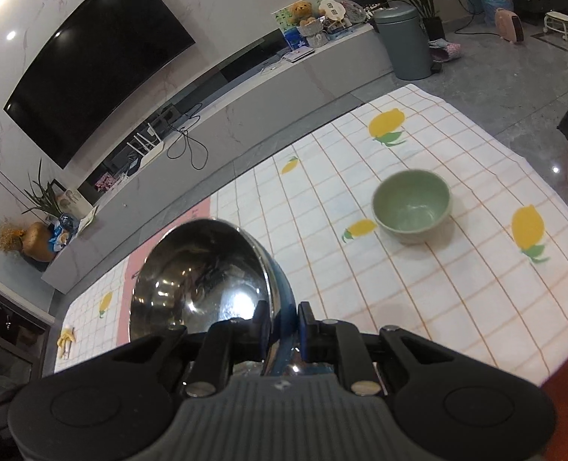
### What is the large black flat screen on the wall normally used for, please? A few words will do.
Watching programmes or videos

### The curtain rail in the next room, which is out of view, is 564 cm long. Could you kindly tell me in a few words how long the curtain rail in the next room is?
564 cm long

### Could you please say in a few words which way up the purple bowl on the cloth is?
The bowl is green, and upright.

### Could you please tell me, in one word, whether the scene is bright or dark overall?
Bright

### What is the depth value of the grey bin at (403,41)? Report lengths in cm. No need to be exact.
105

### camera to the green bowl at (413,210) distance pls
Report lengths in cm. No need to be exact.
33

